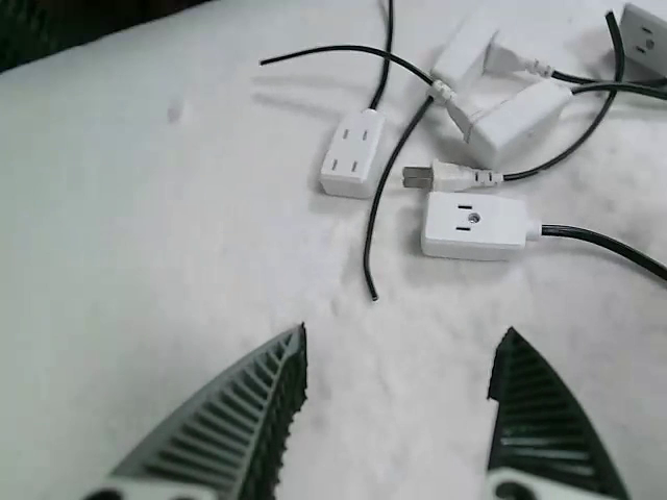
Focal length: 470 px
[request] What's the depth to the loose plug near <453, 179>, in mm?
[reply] About 250 millimetres
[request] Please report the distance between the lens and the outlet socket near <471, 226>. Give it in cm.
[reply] About 22.9 centimetres
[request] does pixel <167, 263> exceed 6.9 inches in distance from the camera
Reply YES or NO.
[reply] YES
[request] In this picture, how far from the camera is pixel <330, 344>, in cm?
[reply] About 24.3 centimetres
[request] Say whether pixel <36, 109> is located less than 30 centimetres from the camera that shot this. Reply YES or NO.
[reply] NO
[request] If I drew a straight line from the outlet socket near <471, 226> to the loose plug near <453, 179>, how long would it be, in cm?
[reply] About 3.3 centimetres
